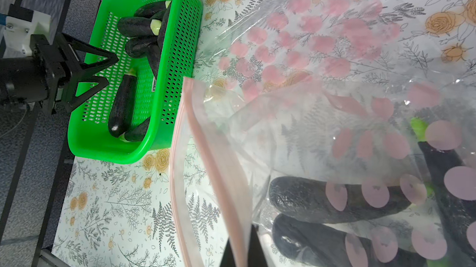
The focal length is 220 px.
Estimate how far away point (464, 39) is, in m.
0.25
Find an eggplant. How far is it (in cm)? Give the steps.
Position in the image: (121, 113)
Opposite edges: (115, 137), (132, 69)
Apparent size = √((132 - 115)² + (137 - 69)²) = 70 px
Actual size ≈ 15.5 cm
Distance = focal length × actual size / apparent size = 220 × 15.5 / 70 = 48.7 cm
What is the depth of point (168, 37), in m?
0.35
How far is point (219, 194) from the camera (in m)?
0.09
